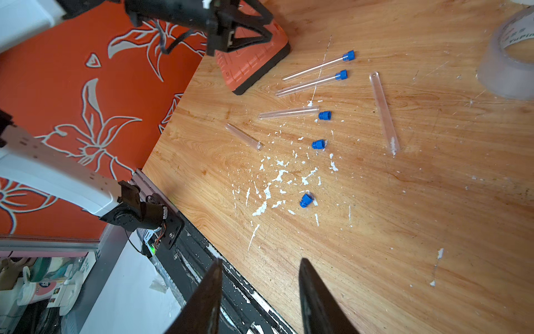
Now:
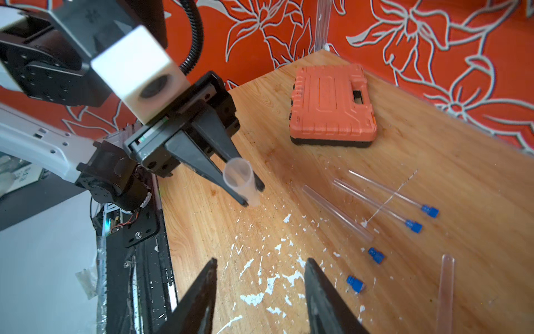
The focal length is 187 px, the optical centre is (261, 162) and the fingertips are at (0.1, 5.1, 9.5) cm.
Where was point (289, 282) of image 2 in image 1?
[278, 181]
